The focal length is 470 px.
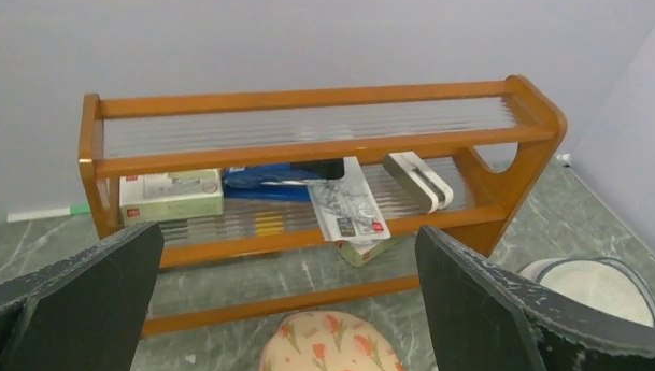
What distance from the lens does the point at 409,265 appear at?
724 millimetres

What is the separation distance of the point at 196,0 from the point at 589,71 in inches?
27.75

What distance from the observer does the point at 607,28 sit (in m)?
0.80

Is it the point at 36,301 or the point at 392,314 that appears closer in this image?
the point at 36,301

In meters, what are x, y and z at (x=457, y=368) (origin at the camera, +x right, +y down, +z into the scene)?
(0.030, 0.042, 0.110)

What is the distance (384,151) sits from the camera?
453mm

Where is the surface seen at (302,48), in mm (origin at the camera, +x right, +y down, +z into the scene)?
(-35, -191, 647)

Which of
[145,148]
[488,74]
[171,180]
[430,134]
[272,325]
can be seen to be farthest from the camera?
[488,74]

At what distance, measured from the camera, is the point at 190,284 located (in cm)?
64.3

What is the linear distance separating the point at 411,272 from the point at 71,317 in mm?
652

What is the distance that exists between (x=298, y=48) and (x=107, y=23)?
0.812 feet

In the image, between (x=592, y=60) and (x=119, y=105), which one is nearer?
(x=119, y=105)

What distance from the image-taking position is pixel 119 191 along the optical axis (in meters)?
0.50

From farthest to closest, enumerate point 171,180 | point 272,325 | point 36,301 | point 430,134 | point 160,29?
1. point 272,325
2. point 160,29
3. point 171,180
4. point 430,134
5. point 36,301

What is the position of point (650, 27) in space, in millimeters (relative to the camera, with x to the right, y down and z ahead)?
(563, -276, 824)

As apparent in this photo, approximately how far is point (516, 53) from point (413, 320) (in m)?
0.47

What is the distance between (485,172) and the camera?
640 millimetres

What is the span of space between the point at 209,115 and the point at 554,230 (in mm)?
656

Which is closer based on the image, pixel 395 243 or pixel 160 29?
pixel 160 29

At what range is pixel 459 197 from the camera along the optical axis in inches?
25.92

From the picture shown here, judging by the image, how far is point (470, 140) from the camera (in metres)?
0.48

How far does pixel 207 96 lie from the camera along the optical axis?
1.529ft

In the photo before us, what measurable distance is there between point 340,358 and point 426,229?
1.462 ft
